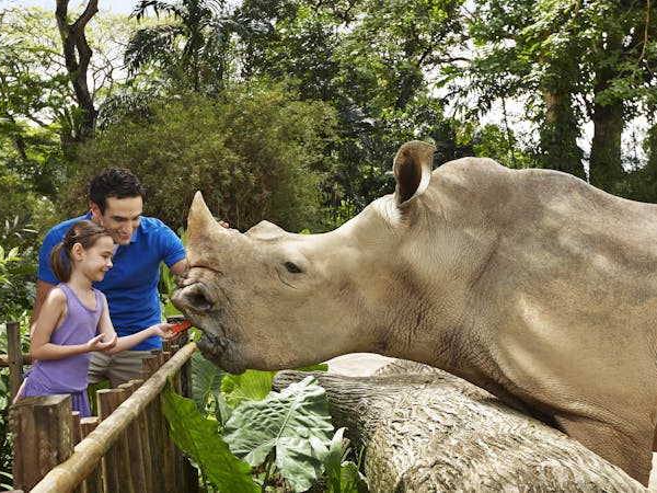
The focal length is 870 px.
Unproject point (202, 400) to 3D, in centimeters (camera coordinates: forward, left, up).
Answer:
(452, 65, -80)

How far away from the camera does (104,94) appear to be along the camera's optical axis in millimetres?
27086

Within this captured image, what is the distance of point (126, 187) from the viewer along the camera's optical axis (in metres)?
3.60

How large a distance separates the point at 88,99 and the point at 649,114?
12023 millimetres

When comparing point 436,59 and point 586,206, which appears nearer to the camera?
point 586,206

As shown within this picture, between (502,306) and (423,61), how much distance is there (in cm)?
1795

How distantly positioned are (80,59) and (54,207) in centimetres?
502

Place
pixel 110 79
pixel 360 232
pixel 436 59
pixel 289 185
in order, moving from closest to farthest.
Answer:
pixel 360 232 < pixel 289 185 < pixel 436 59 < pixel 110 79

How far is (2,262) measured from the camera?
5.81m

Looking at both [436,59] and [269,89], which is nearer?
[269,89]

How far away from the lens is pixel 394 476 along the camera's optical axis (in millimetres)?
2778

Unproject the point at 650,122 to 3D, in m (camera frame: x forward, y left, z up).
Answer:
(16.76, -6.25, 2.41)

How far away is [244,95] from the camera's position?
50.2ft

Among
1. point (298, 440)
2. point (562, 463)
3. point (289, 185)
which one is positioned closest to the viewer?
point (562, 463)

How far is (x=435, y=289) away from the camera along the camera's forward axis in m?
2.70

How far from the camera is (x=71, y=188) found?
15.1m

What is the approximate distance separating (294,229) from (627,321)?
12.4 m

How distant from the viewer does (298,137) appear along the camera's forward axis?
15519 mm

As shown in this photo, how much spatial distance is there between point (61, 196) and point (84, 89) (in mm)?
5072

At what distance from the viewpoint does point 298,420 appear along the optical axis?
364 cm

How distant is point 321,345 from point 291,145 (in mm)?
12652

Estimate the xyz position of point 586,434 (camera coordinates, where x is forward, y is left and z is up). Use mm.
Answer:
(2550, -759, -553)

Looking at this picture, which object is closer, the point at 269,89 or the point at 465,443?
the point at 465,443
